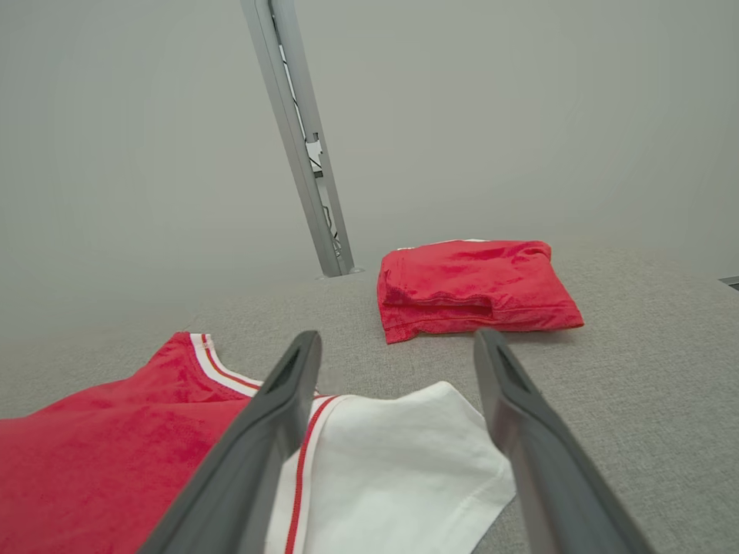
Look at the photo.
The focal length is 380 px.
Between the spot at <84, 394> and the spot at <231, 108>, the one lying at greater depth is the spot at <231, 108>.
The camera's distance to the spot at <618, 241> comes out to 43.7 centimetres.
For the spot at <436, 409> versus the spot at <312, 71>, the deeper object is the spot at <312, 71>.
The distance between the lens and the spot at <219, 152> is 68.0 centimetres.
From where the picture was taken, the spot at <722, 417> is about 19.8 centimetres away.
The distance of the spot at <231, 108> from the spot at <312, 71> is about 14.6 centimetres.
